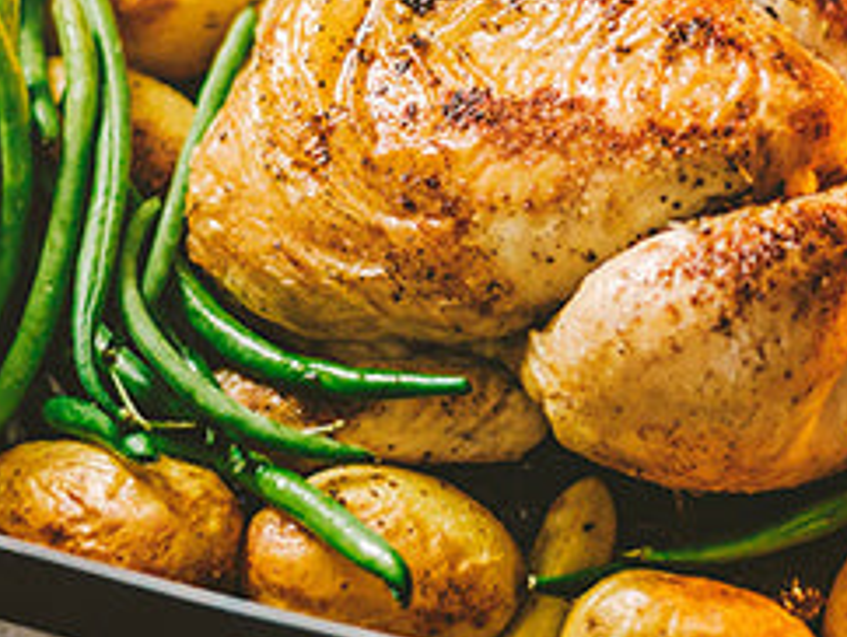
What distance separates the roasted potato near <418, 533> from the camera? 0.513 metres
Is the camera more than 0.34 metres away from point <544, 624>? yes
what is distance of point <411, 190> to the camera 0.511 metres
What's the range from the camera to point <295, 257>? 0.526 metres
Compute the depth of point <194, 397> in camera coordinates. 0.532 metres
Please determine how far apart point <544, 624> and the roasted potato near <418, 533> are. 0.039 metres
